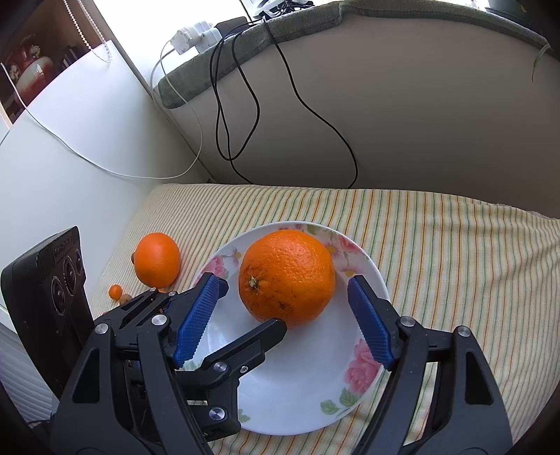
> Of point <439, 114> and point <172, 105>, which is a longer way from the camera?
Point <172, 105>.
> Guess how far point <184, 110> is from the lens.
394 mm.
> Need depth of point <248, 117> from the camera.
350 mm.
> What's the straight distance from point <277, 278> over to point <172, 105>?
456 mm.
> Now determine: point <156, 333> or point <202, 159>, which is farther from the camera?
Point <202, 159>.
